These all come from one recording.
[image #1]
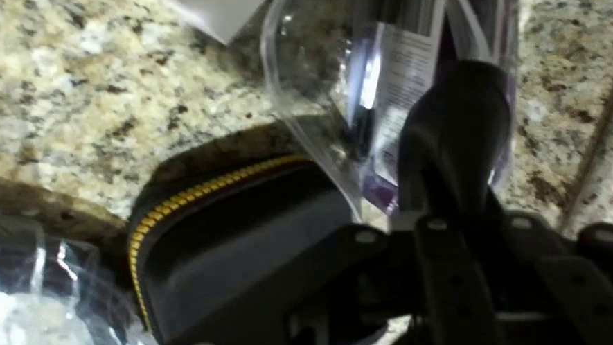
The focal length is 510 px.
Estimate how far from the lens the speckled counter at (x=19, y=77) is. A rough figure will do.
Roughly 0.20 metres.
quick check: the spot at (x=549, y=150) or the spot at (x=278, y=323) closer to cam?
The spot at (x=278, y=323).
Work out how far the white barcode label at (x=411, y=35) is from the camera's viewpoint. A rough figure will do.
Roughly 0.25 metres.
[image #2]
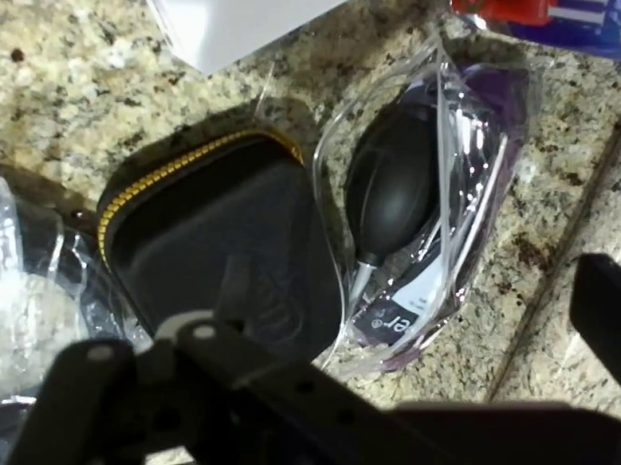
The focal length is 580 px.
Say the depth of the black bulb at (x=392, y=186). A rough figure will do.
Roughly 0.31 metres.
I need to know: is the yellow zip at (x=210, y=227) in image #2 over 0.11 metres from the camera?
Yes.
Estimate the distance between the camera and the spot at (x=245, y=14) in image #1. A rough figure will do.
Roughly 0.18 metres.
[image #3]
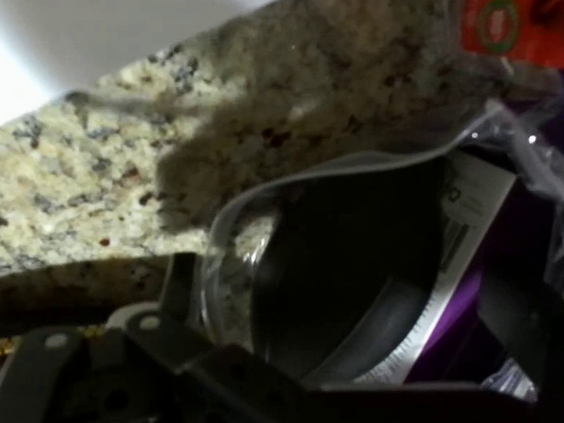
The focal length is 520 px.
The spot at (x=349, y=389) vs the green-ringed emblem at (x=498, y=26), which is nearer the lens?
The spot at (x=349, y=389).
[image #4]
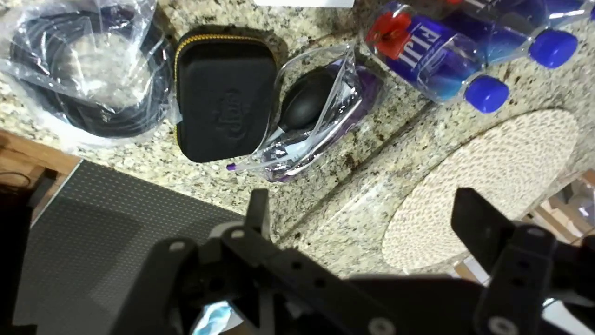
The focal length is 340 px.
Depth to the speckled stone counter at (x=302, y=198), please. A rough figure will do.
Roughly 0.51 metres.
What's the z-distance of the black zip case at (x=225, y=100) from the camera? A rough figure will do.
Roughly 0.35 metres.
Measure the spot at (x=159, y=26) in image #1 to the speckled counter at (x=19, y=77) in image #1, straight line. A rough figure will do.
Roughly 0.05 metres.
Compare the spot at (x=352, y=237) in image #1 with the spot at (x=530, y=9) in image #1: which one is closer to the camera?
The spot at (x=352, y=237) in image #1.
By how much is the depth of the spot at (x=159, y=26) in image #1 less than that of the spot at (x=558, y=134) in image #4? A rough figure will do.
0.31 metres.
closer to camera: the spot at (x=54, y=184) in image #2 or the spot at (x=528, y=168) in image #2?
The spot at (x=54, y=184) in image #2.
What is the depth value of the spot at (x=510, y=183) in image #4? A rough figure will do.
Roughly 0.58 metres.
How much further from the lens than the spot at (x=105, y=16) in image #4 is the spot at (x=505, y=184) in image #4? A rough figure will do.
Roughly 0.29 metres.
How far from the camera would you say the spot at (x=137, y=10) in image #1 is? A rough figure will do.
Roughly 0.21 metres.
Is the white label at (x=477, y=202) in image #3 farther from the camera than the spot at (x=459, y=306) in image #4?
Yes.
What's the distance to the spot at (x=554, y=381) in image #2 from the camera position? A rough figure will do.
Roughly 0.36 metres.
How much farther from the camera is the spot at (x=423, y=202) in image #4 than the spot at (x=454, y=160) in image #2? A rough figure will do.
0.21 metres.
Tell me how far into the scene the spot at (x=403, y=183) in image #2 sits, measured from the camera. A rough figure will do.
Roughly 0.31 metres.
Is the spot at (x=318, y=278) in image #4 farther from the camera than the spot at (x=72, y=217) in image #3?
No.
